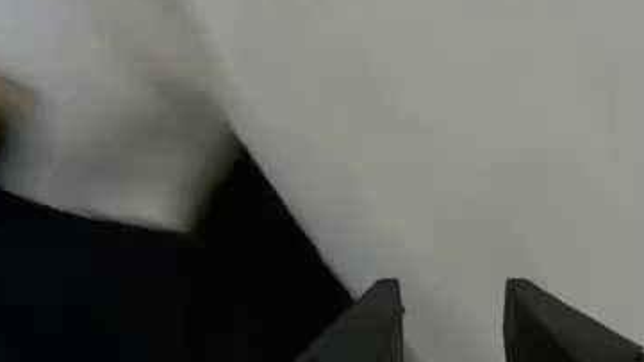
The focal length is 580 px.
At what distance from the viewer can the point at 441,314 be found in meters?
0.193

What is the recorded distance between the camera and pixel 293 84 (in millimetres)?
189

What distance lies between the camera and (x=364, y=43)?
185 millimetres

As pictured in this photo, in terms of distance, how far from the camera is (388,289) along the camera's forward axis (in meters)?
0.097

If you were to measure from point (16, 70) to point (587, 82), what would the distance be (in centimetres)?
17.9

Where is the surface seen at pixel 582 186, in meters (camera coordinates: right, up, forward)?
(0.086, -0.002, 0.181)

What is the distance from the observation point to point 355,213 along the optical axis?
0.192 m

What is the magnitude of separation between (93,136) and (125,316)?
0.060 m

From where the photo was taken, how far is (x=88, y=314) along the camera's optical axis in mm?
203

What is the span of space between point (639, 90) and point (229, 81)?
0.433 feet

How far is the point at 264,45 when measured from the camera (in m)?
0.188

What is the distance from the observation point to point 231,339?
0.657 feet

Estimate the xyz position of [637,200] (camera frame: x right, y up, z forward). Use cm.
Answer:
(10.5, -0.6, 17.9)

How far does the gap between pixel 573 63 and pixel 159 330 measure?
0.163 m

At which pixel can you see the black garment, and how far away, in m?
[104, 343], 0.203 m
